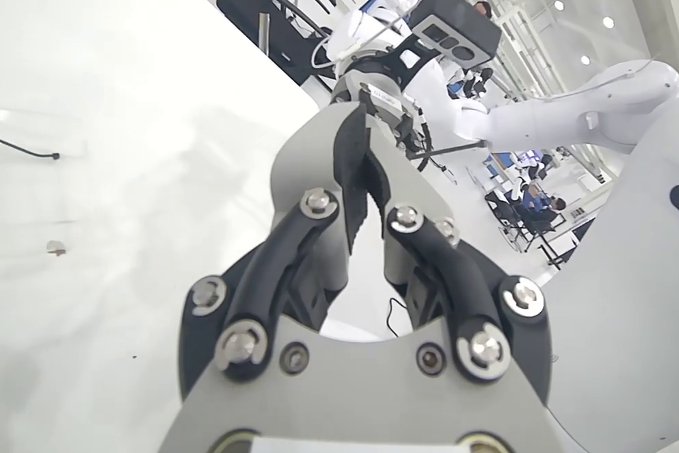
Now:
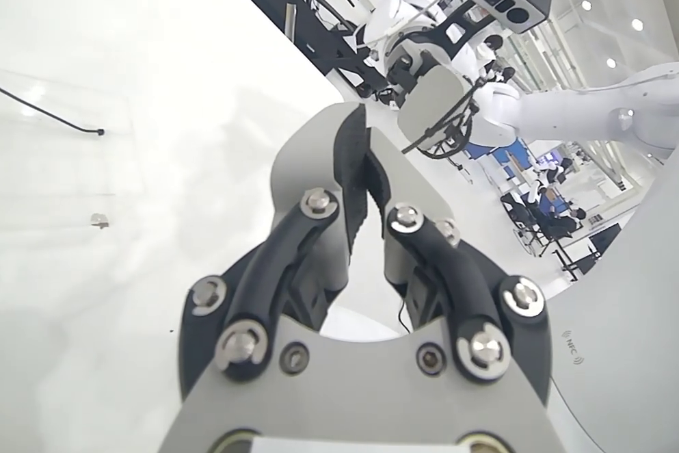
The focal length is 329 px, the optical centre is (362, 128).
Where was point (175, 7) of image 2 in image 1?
[138, 22]
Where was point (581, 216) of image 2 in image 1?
[564, 210]
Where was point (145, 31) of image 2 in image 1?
[106, 48]
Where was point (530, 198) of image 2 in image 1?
[514, 195]
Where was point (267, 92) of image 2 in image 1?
[237, 104]
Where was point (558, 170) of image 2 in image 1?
[539, 166]
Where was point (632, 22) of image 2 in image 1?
[603, 20]
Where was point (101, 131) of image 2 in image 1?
[56, 155]
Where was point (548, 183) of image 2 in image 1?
[530, 180]
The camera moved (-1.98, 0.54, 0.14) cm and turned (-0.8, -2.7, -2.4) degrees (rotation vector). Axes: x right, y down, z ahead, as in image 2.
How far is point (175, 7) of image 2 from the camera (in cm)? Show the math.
In image 1: (138, 22)
Lens distortion: too large to triangulate
Depth ≈ 46.4 cm
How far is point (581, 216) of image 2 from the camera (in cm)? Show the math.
In image 1: (564, 210)
Lens distortion: small
With the camera's turn undone = (564, 210) rotated by (0.8, 2.7, 2.4) degrees = (582, 216)
Shift in x = 582 - 581 = 1 px, too small to triangulate
Depth ≈ 491.7 cm
